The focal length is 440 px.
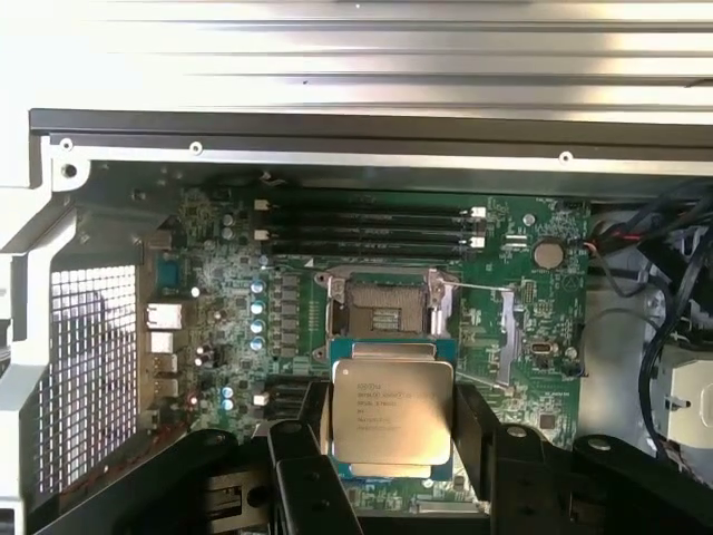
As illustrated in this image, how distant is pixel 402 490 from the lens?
327 millimetres

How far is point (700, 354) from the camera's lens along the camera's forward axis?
0.29 metres

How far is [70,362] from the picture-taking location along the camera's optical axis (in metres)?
0.21

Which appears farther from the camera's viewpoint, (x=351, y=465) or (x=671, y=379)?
(x=671, y=379)

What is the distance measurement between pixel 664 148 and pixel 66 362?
277 millimetres

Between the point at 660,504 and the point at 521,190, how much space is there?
0.22 metres

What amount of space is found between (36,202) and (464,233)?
24.6cm

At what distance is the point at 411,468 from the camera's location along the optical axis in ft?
0.47

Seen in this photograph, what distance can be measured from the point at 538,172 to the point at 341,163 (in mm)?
77

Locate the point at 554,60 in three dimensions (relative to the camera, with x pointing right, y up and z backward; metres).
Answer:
(0.144, 0.153, -0.314)

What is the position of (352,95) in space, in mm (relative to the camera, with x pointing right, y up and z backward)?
(-2, 131, -323)

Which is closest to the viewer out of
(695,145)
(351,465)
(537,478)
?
(537,478)

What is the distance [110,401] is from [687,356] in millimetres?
371

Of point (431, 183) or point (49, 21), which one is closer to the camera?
point (431, 183)

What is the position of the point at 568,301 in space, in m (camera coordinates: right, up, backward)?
(0.154, -0.021, -0.316)

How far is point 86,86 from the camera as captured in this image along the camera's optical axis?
0.34 metres

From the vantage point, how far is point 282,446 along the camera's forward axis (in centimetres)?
9.8

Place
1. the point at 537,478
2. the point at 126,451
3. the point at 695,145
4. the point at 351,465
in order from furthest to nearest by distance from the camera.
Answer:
1. the point at 126,451
2. the point at 695,145
3. the point at 351,465
4. the point at 537,478

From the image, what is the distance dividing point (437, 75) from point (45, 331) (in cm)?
29.0

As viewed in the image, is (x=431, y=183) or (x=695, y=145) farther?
(x=431, y=183)

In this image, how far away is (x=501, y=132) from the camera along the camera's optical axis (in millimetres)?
163

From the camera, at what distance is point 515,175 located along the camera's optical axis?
191mm

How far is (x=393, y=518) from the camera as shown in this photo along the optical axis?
0.264 ft
